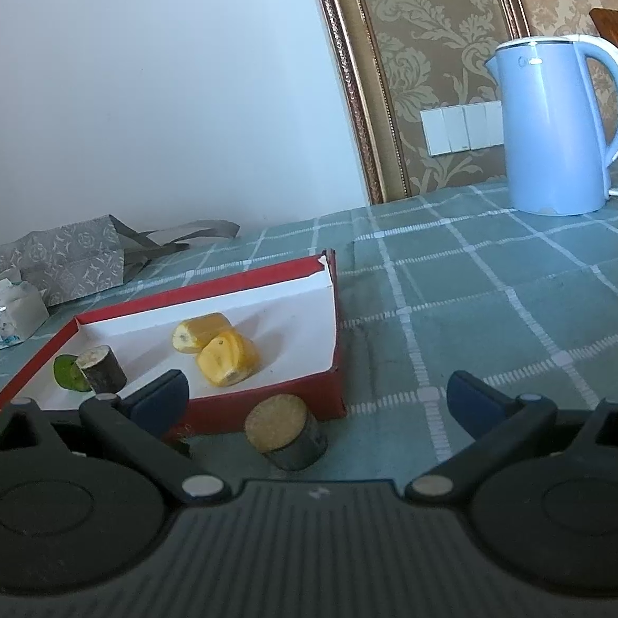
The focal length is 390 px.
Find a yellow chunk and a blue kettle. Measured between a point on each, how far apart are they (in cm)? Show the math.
Yellow chunk: pixel (228, 358), depth: about 27.8 cm
Blue kettle: pixel (558, 156), depth: about 41.6 cm
Difference across the image: about 43.0 cm
Depth difference = 41.6 - 27.8 = 13.8 cm
Total distance = sqrt(difference across the image^2 + depth difference^2) = sqrt(43.0^2 + 13.8^2) = 45.2 cm
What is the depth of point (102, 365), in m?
0.287
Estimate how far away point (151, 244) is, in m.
0.703
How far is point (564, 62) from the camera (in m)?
0.368
